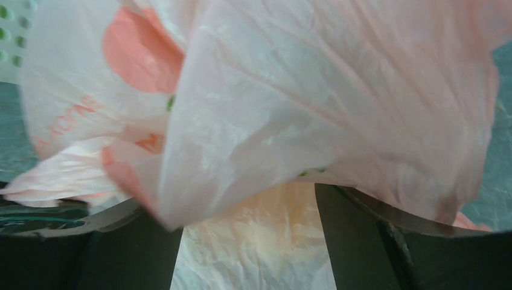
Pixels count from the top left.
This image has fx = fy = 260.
Q: Does hugging the left side of the frame give less or more clearance from the plastic bag near (336, 90) than hugging the right side?
A: more
Q: Is the plastic bag near (336, 90) closer to the image's left edge than to its right edge?
A: no
